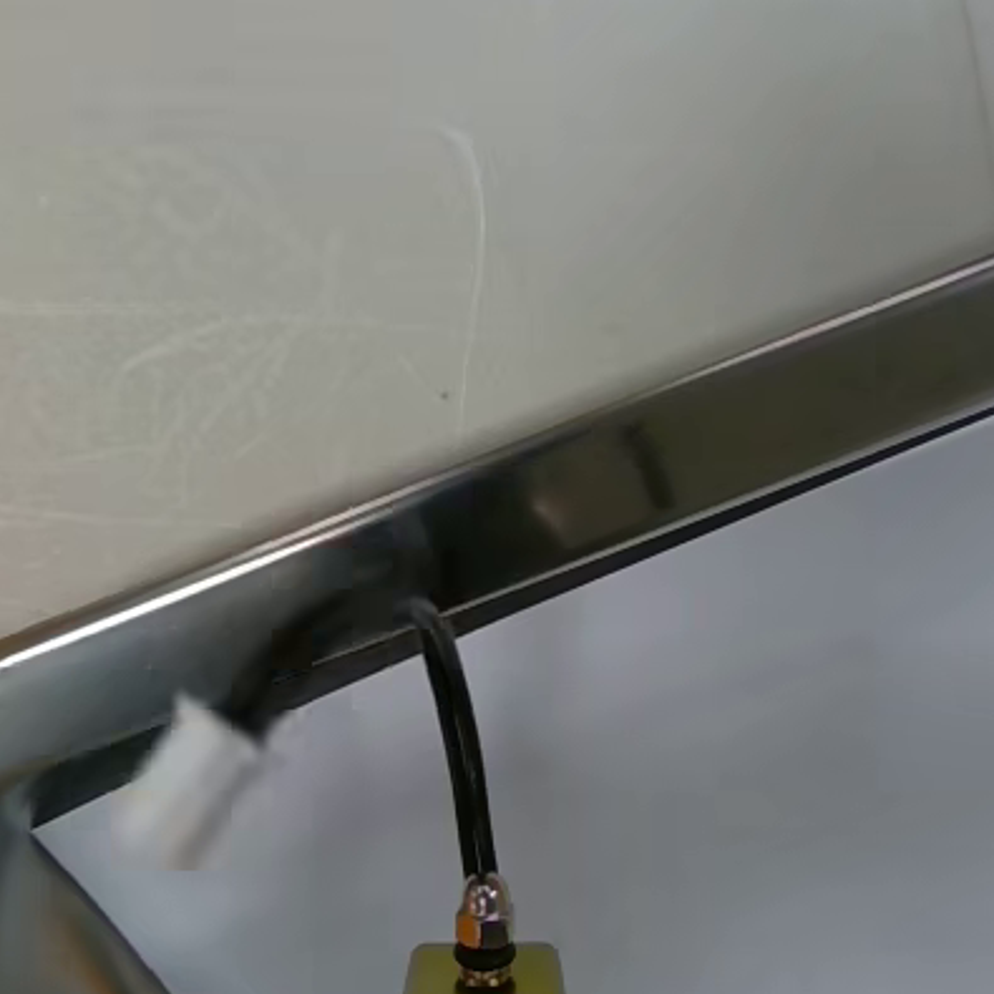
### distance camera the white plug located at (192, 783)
122 millimeters

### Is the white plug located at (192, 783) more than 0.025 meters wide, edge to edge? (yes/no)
no

